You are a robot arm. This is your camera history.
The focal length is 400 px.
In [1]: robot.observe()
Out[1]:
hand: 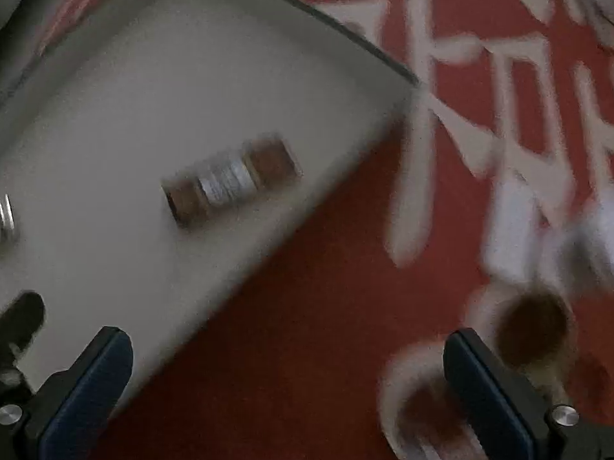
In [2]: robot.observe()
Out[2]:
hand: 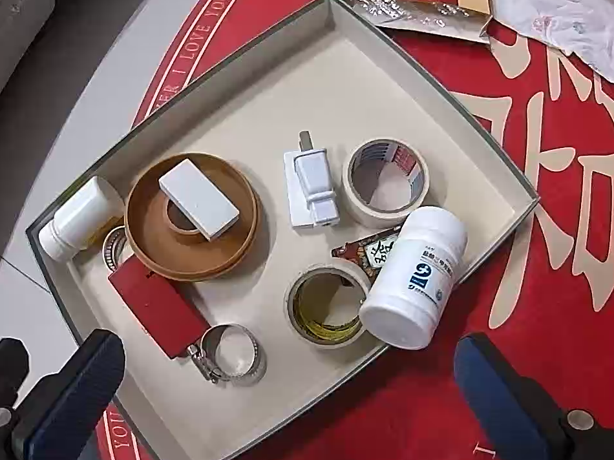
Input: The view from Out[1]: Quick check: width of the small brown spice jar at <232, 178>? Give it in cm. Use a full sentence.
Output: Measured across, the small brown spice jar at <232, 178> comes to 2.8 cm.
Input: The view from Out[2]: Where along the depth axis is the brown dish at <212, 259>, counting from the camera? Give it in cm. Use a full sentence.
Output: The camera sees the brown dish at <212, 259> at a depth of 22.9 cm.
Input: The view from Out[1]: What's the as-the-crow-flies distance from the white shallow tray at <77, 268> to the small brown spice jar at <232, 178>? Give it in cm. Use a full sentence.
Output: Measured in 3D, the distance from the white shallow tray at <77, 268> to the small brown spice jar at <232, 178> is 10.3 cm.
